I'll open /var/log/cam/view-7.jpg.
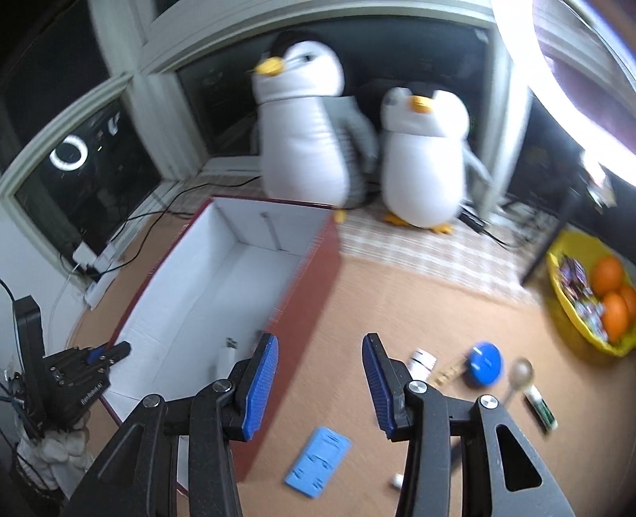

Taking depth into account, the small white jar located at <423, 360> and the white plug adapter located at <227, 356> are 0.213 m apart.
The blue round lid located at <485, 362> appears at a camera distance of 0.210 m.
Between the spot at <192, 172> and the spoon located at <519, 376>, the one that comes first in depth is the spoon located at <519, 376>.
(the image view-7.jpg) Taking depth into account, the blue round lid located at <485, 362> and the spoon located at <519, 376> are 0.064 m apart.
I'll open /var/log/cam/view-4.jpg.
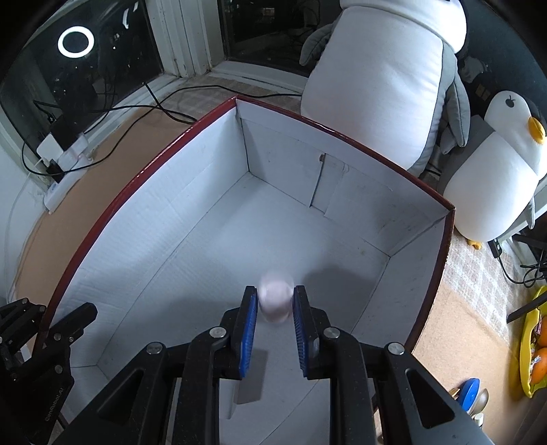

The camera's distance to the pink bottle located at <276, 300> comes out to 0.116 m.
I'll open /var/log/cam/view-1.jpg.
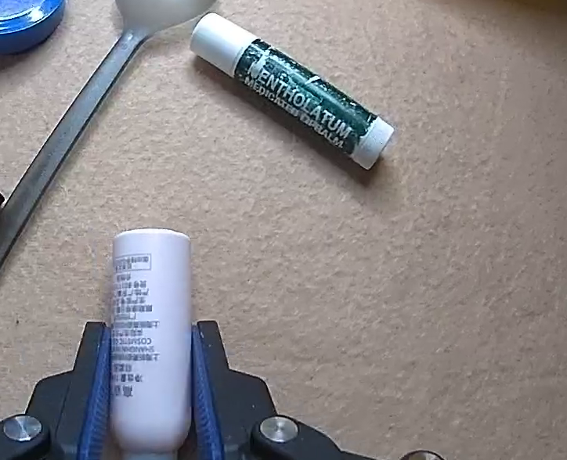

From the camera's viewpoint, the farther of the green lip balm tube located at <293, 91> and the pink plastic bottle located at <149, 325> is the green lip balm tube.
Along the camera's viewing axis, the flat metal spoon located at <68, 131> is 0.134 m out.
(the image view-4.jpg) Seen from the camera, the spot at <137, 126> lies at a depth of 0.295 m.
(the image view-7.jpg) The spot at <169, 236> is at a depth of 0.449 m.
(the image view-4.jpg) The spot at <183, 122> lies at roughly 0.284 m from the camera.
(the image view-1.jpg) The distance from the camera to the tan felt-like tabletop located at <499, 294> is 0.154 m.
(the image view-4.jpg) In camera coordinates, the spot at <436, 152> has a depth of 0.231 m.
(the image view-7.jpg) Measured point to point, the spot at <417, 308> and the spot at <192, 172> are 0.648 m apart.
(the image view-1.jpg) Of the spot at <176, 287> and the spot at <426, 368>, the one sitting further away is the spot at <426, 368>.
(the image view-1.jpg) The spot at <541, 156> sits 0.177 m from the camera.
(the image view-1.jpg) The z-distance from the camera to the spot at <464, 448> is 0.136 m.
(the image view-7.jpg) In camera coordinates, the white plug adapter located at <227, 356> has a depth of 0.245 m.
